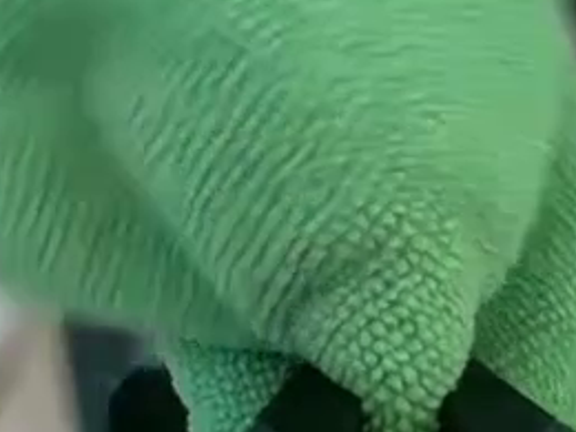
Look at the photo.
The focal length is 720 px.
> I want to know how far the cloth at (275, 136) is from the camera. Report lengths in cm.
~8.1 cm.
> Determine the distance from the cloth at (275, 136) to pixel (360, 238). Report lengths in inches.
~0.6 in.
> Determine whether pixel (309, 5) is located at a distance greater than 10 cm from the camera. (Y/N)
N.
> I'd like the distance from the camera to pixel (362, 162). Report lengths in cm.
~7.9 cm.
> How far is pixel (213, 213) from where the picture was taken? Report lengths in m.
~0.084 m.
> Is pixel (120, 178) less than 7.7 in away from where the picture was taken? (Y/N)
Y.
